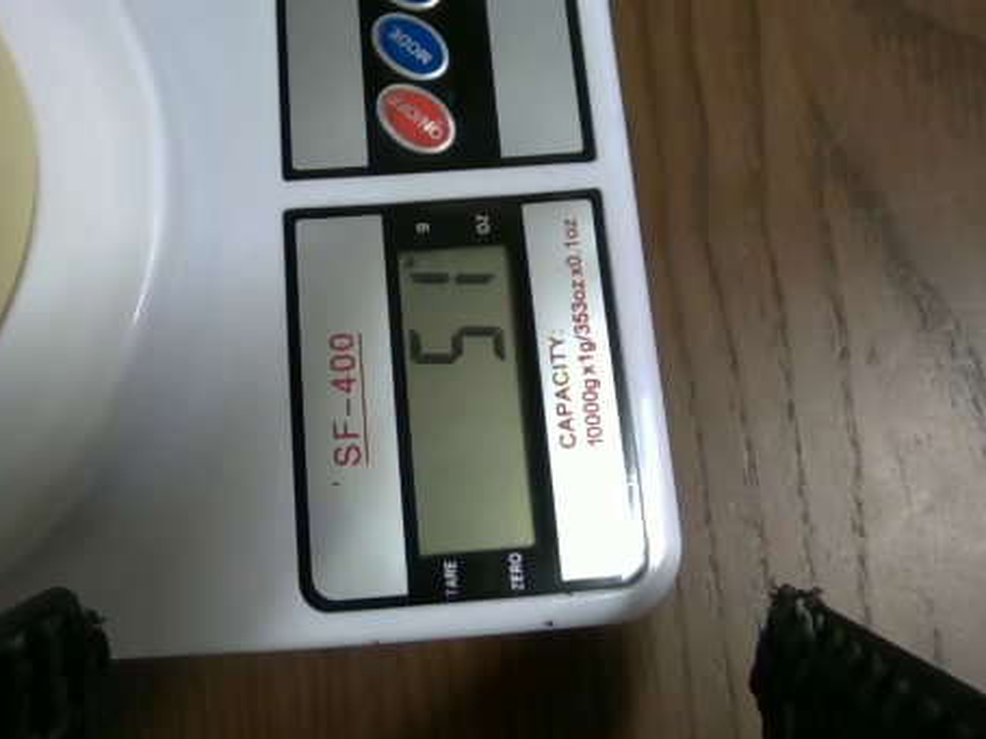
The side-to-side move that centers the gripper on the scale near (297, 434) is 22mm left.
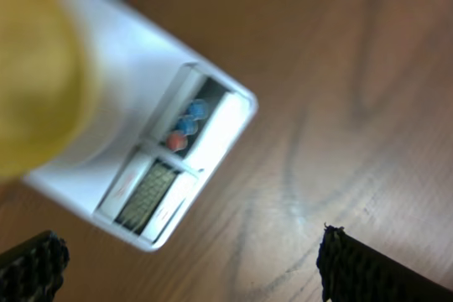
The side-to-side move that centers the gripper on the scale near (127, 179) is 50mm left.
